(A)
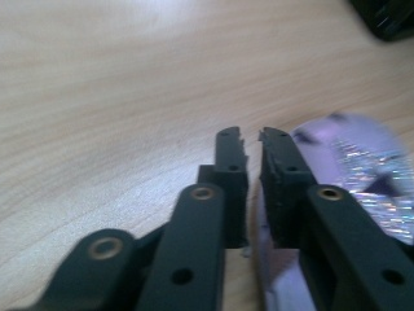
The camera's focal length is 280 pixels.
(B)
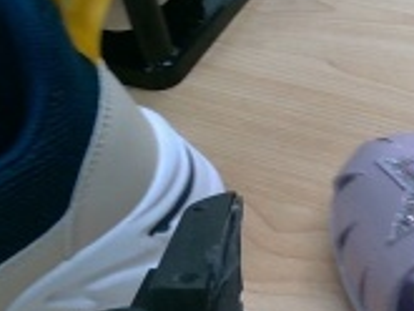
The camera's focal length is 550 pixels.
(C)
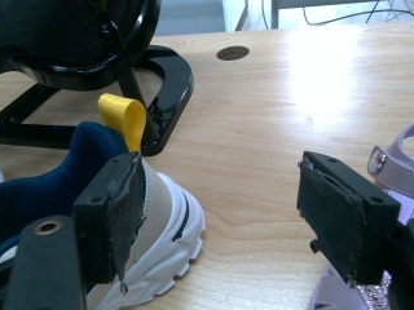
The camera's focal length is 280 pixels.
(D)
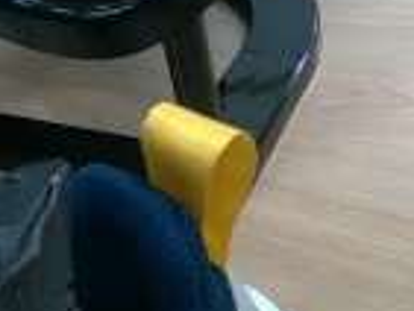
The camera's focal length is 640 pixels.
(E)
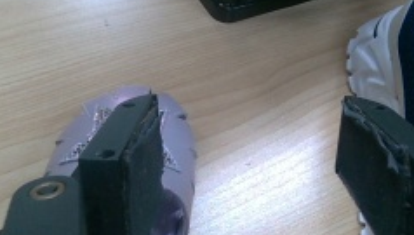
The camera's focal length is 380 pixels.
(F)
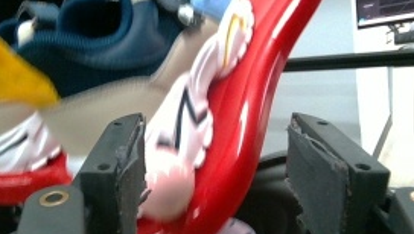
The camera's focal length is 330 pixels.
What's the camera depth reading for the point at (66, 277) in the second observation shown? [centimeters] 17.3cm
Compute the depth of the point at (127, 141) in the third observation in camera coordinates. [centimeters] 15.2cm
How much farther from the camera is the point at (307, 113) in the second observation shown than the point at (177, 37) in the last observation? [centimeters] 4.5cm
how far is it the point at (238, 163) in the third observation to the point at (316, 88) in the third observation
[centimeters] 14.3cm
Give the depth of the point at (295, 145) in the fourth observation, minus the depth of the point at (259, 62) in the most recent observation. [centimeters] 8.5cm
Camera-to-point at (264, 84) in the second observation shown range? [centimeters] 28.1cm
